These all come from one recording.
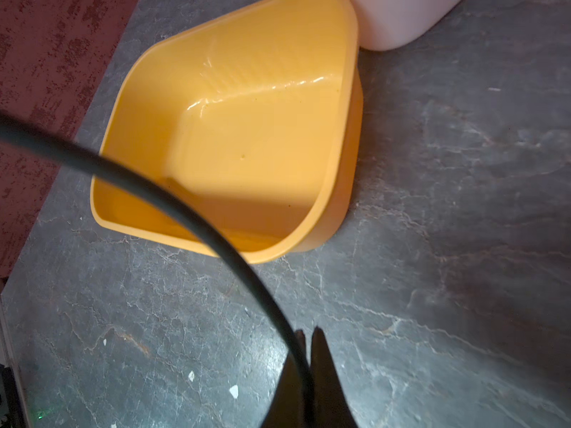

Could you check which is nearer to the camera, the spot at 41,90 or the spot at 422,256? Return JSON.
{"result": "spot at 422,256"}
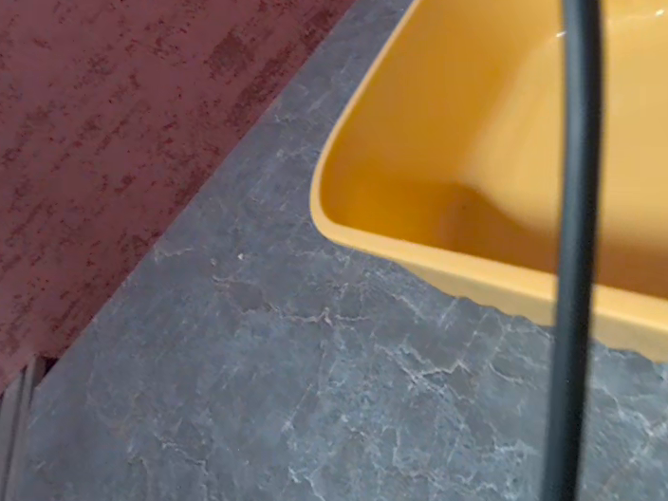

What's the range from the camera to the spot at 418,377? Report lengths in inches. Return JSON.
{"result_in": 10.2}
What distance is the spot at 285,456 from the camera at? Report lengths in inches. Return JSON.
{"result_in": 11.9}
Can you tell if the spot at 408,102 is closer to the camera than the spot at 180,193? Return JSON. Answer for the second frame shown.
{"result": true}
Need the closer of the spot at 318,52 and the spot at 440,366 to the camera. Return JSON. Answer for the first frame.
{"result": "spot at 440,366"}
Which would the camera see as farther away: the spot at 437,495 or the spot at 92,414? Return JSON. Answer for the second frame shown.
{"result": "spot at 92,414"}
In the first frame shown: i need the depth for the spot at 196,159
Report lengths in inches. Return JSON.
{"result_in": 10.7}
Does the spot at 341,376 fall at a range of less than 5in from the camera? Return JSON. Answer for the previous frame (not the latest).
{"result": false}
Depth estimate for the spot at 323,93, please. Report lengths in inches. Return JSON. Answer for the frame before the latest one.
{"result_in": 7.8}
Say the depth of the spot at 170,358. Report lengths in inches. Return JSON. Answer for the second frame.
{"result_in": 17.8}
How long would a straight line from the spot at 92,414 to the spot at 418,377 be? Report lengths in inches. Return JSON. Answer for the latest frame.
{"result_in": 12.2}
